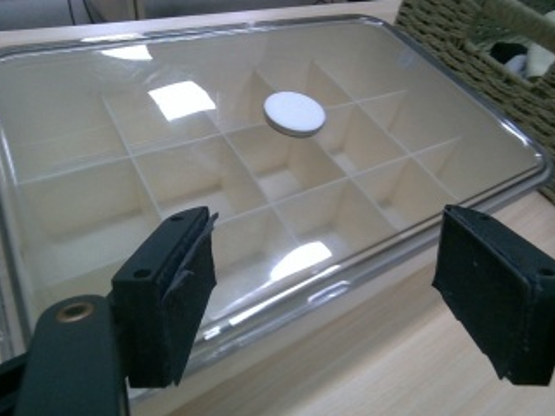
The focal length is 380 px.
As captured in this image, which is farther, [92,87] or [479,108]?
[479,108]

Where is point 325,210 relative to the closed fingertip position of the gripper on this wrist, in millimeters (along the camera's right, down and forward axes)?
(18, -6, 133)

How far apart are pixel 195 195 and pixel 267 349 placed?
11.8 centimetres

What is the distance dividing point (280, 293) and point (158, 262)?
76 mm

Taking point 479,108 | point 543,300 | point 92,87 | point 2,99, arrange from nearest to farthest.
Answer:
point 543,300 < point 2,99 < point 92,87 < point 479,108

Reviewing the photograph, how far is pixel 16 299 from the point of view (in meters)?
0.13

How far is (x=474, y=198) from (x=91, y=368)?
0.634ft

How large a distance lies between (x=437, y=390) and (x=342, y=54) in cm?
27.3

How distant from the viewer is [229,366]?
198 millimetres

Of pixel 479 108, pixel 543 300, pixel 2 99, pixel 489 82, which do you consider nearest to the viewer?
pixel 543 300

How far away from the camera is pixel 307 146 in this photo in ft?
0.87

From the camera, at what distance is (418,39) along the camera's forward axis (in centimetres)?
39.3

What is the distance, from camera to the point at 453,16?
0.36 meters

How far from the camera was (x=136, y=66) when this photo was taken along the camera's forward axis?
0.25 meters

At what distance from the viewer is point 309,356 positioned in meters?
0.21

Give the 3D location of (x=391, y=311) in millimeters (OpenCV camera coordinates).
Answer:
(72, 65, 235)

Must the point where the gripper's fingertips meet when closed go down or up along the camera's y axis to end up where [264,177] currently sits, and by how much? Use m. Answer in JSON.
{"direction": "up", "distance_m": 0.031}

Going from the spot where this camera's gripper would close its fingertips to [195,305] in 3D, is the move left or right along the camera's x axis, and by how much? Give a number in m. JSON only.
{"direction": "left", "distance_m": 0.032}

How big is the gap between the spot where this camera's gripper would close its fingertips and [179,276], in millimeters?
49

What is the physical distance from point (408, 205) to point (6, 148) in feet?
0.81

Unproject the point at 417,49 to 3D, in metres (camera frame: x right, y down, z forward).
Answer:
(0.113, -0.129, 0.300)

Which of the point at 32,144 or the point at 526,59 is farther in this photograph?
the point at 526,59

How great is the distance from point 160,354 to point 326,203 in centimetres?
18.1

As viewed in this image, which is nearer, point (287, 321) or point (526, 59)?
point (287, 321)

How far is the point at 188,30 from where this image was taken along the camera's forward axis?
25.6 centimetres

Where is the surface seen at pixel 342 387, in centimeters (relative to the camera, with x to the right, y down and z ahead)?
(3.5, 9.7, 20.2)

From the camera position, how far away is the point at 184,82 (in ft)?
0.89
